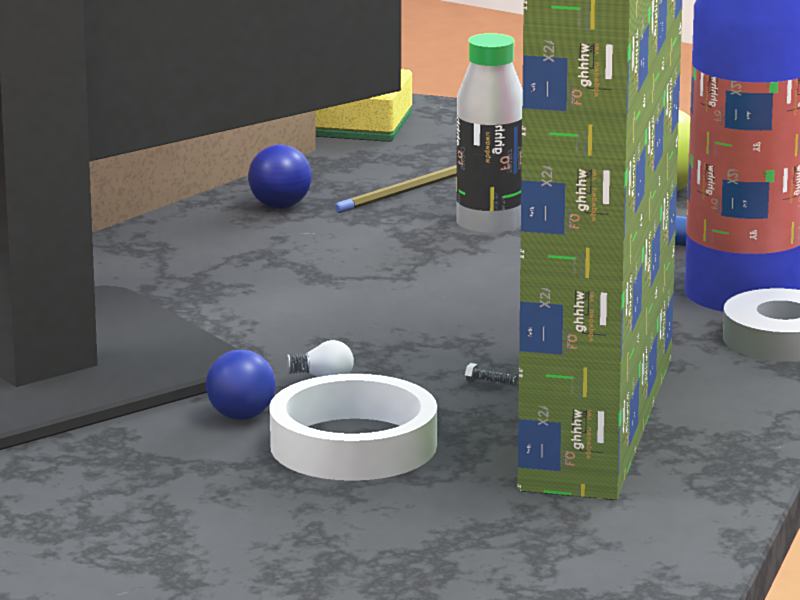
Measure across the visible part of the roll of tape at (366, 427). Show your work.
Actual span: about 9.2 cm
Endpoints: (270, 427), (436, 427)
Span in the image = 436 - 270 = 166 px
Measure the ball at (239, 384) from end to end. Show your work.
Actual span: about 3.9 cm
Endpoints: (206, 384), (275, 384)
Span in the image = 275 - 206 = 69 px
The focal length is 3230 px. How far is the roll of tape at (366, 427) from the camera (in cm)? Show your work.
Depth = focal length * actual span / span in the image = 3230 * 9.2 / 166 = 179.0 cm
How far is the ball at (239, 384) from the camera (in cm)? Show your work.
Depth = focal length * actual span / span in the image = 3230 * 3.9 / 69 = 182.6 cm
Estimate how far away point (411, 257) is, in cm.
209.1
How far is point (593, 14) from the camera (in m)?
1.649
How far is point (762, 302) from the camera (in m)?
1.964
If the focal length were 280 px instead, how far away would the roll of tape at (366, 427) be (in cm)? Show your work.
Depth = focal length * actual span / span in the image = 280 * 9.2 / 166 = 15.5 cm
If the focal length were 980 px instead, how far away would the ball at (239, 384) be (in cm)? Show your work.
Depth = focal length * actual span / span in the image = 980 * 3.9 / 69 = 55.4 cm
